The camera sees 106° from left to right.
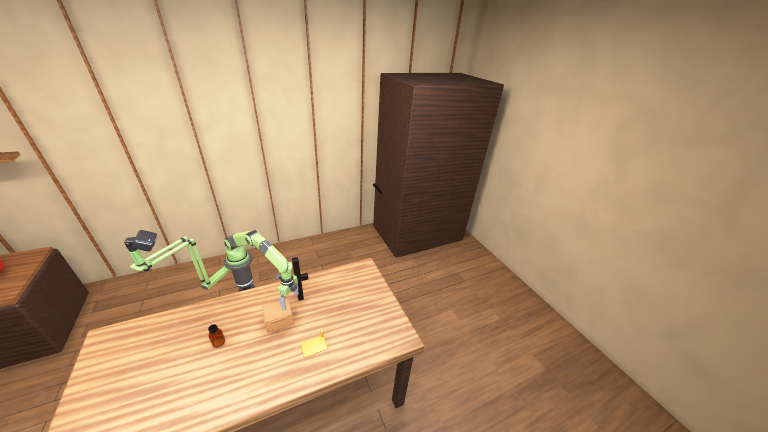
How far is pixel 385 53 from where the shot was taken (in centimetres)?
286.2

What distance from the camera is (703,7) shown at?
1639 mm

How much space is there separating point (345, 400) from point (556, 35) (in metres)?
3.28

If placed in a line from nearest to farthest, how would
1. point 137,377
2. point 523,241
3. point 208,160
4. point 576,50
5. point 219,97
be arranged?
1. point 137,377
2. point 576,50
3. point 219,97
4. point 208,160
5. point 523,241

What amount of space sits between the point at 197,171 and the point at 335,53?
5.495ft

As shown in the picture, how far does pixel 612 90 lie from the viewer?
211.1cm

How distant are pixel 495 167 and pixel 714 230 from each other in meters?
1.79

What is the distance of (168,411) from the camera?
1.32 m

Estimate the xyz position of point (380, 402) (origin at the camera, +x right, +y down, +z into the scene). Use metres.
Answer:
(-0.025, 1.337, 2.102)

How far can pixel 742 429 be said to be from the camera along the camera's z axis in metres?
1.82

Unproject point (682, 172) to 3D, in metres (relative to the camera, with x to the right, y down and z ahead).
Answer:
(1.882, -0.274, 1.848)

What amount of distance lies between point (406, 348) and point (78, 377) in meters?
1.61

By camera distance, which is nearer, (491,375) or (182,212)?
(491,375)

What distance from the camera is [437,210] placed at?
3.25 m

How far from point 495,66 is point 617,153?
1.49 metres

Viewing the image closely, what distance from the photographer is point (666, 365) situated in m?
2.12

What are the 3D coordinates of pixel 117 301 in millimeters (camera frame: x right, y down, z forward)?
(-2435, 781, 2678)

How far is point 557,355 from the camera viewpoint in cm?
249.1

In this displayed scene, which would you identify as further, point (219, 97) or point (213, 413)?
point (219, 97)

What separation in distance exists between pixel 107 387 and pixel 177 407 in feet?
1.23

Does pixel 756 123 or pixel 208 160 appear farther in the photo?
pixel 208 160

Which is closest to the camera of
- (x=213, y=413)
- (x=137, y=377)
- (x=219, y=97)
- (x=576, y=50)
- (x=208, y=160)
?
(x=213, y=413)

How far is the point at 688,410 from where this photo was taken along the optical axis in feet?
6.73
